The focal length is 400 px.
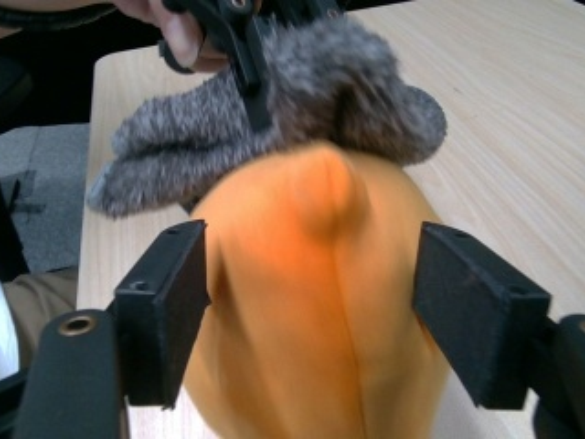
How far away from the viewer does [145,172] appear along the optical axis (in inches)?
5.66

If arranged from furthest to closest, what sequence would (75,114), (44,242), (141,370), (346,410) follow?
(75,114), (44,242), (346,410), (141,370)

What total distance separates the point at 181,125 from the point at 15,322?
276 mm

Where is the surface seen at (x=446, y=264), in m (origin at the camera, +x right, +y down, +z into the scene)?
(0.033, 0.010, 0.087)

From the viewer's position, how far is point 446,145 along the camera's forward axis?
33.0 cm

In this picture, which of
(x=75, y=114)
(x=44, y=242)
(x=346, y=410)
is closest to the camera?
(x=346, y=410)

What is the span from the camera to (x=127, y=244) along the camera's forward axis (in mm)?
268

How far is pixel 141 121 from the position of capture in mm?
139

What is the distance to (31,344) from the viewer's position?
0.301m

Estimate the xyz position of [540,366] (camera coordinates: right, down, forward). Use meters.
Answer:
(0.042, 0.025, 0.069)

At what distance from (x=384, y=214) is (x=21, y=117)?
146.9 cm

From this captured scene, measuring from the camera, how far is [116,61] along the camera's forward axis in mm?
463

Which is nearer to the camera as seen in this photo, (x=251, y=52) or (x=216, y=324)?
(x=216, y=324)

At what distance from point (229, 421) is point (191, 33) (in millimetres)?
134

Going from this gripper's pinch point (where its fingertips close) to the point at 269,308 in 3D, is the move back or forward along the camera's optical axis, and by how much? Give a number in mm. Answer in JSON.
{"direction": "back", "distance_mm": 20}

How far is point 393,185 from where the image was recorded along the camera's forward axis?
0.129m

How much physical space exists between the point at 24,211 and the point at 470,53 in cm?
134.1

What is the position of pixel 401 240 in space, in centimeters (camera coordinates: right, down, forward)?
(2.9, 0.6, 10.7)

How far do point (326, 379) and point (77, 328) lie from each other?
0.181 ft

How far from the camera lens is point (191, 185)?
0.480 ft

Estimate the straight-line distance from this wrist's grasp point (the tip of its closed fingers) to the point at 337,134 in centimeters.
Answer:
4.2

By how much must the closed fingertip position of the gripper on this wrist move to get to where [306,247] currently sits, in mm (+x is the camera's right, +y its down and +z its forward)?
(0, 0, -20)

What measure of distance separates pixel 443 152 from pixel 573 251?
0.377 ft

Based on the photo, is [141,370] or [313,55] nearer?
[141,370]

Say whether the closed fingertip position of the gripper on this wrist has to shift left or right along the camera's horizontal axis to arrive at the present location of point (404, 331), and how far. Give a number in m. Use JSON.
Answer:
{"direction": "right", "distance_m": 0.024}

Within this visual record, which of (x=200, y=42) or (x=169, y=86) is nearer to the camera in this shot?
(x=200, y=42)

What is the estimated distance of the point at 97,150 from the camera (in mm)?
341
